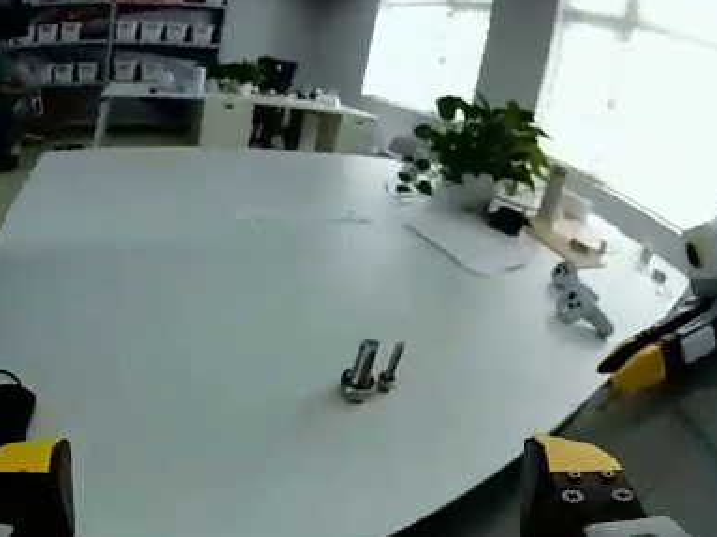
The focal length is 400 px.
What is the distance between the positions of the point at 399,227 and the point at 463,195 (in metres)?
0.359

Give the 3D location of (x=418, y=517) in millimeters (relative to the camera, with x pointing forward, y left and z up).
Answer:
(284, -59, -207)

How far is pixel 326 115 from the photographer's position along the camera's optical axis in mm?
3663

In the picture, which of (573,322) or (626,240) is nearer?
(573,322)

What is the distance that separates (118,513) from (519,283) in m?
0.771

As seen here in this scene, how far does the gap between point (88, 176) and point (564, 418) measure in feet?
3.400

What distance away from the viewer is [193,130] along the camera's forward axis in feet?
10.462

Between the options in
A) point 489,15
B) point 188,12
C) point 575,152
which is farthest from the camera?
point 188,12

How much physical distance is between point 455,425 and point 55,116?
5620 mm

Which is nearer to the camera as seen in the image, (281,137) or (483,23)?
(483,23)

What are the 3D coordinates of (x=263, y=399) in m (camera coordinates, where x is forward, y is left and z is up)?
(0.360, 0.089, -0.127)

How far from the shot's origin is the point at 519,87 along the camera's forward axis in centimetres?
263.2

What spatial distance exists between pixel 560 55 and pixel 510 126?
2001 millimetres

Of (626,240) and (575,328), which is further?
(626,240)

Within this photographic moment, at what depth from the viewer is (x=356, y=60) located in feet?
15.062

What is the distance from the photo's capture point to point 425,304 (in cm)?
60.5

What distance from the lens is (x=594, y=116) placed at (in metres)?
2.190

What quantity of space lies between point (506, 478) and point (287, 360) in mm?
271

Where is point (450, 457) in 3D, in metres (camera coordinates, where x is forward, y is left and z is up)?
(0.351, -0.096, -0.182)

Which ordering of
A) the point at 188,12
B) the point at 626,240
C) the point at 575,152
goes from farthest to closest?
the point at 188,12
the point at 575,152
the point at 626,240

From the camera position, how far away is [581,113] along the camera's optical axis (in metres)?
2.269

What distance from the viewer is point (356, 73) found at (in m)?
4.617

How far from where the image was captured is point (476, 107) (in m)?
1.065
